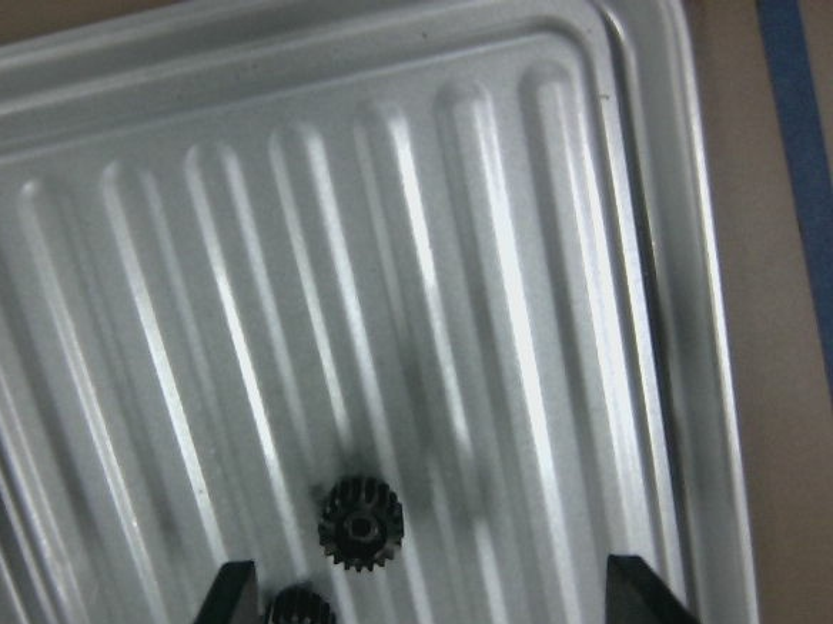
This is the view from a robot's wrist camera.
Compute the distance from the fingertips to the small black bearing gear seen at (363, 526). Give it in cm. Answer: 2.1 cm.
